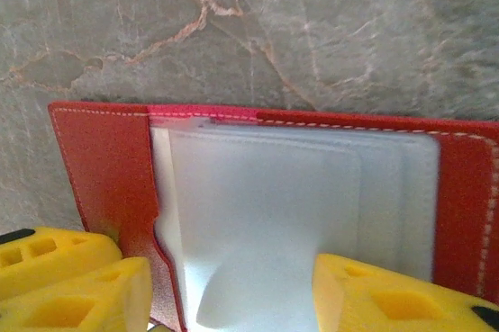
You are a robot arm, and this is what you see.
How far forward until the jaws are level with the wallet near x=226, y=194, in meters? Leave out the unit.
0.022

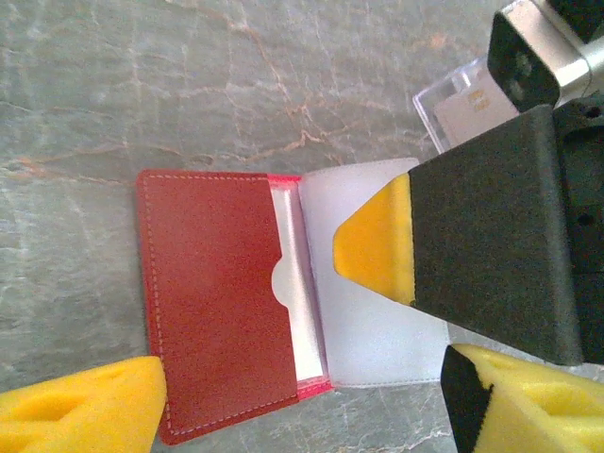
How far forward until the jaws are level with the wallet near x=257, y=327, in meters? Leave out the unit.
0.054

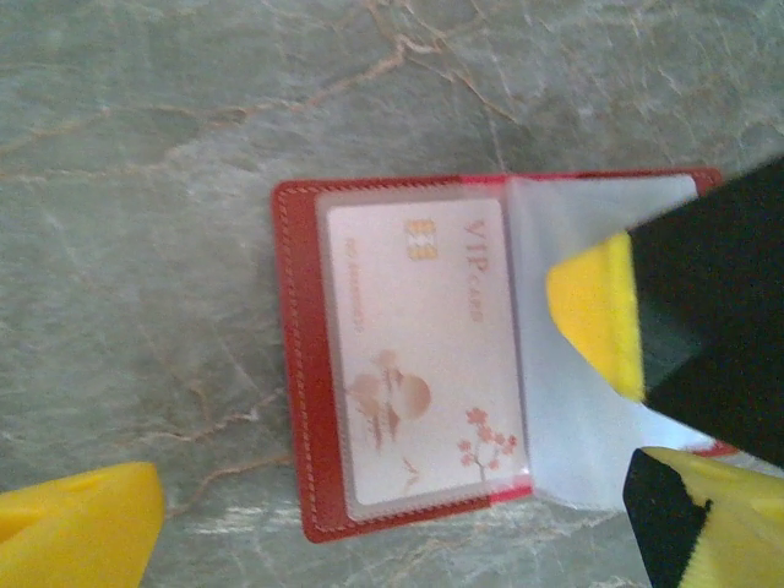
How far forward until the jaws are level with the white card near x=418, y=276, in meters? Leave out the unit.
0.065

